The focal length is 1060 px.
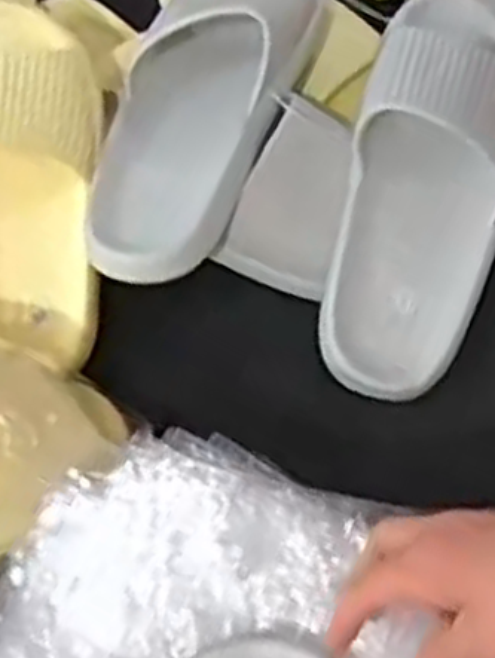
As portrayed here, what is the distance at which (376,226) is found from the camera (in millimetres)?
642

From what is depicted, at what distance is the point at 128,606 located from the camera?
1.691 feet

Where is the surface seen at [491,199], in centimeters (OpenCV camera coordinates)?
(14.8, -7.8, 62.8)

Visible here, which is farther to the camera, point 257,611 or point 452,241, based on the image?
point 452,241

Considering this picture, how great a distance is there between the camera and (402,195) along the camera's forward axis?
0.638 metres

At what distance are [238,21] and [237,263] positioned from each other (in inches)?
6.29

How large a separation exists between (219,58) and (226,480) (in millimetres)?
297

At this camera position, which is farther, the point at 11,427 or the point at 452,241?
the point at 452,241

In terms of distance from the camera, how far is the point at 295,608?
52.1 cm

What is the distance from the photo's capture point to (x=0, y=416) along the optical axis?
565 millimetres

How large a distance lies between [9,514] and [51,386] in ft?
0.247

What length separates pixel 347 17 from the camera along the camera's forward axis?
2.635ft

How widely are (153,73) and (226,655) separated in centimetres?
36.9

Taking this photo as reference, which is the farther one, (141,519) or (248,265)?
(248,265)

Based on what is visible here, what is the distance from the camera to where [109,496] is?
52.4cm

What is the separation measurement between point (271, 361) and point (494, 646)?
0.289 m

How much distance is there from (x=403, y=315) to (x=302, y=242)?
80 millimetres

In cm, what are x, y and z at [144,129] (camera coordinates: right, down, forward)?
(-6.7, -13.0, 69.0)

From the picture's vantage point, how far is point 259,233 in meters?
0.673

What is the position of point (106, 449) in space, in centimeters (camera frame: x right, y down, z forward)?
(-7.5, 6.3, 60.3)

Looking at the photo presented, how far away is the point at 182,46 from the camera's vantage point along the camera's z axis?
0.694m
